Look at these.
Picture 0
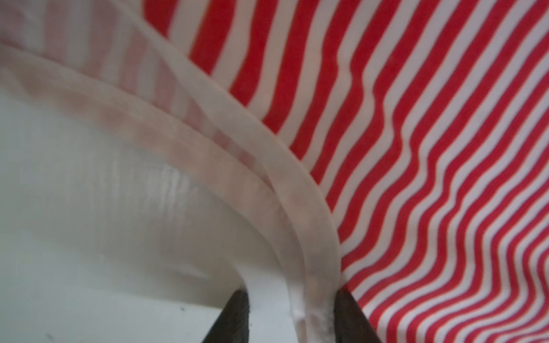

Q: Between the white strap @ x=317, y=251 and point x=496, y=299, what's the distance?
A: 9 centimeters
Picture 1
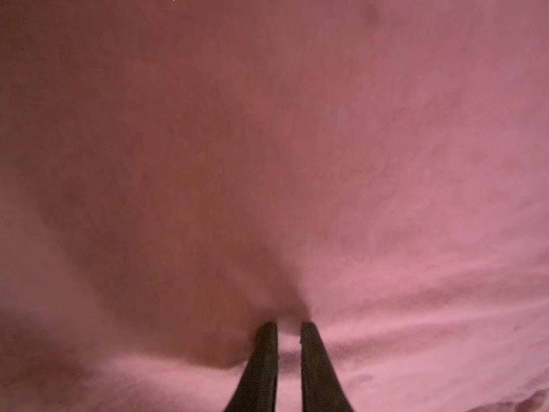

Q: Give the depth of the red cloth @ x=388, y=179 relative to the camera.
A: 8 centimeters
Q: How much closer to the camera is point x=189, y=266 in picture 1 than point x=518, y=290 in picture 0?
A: 2 centimeters
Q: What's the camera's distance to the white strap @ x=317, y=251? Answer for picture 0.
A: 8 centimeters
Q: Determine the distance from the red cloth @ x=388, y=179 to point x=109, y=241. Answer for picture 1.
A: 9 centimeters
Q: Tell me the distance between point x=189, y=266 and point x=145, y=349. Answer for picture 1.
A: 4 centimeters
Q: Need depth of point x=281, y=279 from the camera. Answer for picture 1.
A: 9 centimeters
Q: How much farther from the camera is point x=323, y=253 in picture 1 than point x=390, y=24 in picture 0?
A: 2 centimeters
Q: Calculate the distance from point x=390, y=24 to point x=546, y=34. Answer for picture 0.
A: 5 centimeters
